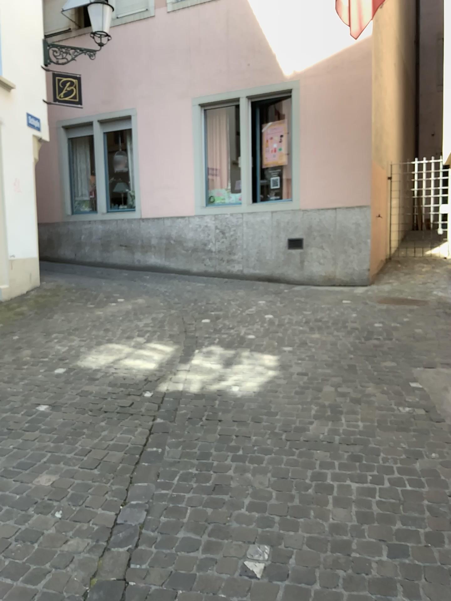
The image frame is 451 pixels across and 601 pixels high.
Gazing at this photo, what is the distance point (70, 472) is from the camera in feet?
8.73

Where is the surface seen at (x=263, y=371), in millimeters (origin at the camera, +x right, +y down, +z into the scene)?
(303, 597, 4172)

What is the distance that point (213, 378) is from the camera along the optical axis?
4.05 metres

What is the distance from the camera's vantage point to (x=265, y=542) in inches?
81.8

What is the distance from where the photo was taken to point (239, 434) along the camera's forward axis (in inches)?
120

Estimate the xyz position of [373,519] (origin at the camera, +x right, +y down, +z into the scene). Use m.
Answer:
(0.64, 0.95, 2.19)

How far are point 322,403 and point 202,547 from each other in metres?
1.59

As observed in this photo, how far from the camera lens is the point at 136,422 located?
325cm

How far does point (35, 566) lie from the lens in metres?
1.99

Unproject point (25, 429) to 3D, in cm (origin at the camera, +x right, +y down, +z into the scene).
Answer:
(-125, 82, 314)

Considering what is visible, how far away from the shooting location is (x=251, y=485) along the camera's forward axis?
2.49 m

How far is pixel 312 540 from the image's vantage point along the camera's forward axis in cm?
208

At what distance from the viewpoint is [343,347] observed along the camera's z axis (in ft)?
15.5

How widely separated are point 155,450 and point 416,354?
2.64 meters

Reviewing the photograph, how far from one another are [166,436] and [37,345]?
244 cm

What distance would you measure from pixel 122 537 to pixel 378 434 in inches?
62.0

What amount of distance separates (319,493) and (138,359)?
2497 mm

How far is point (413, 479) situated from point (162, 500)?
1230 millimetres
